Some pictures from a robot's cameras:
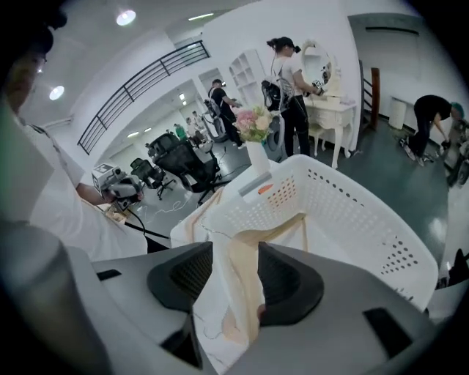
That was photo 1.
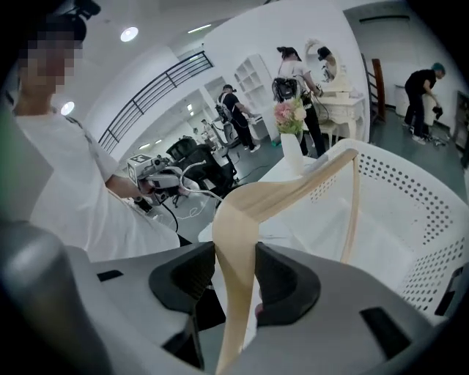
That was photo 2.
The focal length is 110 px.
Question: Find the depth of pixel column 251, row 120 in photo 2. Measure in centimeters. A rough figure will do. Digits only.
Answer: 228

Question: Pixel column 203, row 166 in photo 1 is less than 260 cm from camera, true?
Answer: yes

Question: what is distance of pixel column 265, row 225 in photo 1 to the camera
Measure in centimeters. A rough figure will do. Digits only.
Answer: 32

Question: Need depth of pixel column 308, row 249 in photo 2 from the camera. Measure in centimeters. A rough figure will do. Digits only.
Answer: 26

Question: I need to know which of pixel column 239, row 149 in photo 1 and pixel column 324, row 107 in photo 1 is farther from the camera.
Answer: pixel column 239, row 149 in photo 1

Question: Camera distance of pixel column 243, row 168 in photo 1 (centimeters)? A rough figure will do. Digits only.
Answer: 202

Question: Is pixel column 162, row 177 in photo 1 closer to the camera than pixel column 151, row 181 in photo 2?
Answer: no

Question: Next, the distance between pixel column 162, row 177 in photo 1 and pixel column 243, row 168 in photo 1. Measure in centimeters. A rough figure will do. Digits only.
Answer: 201

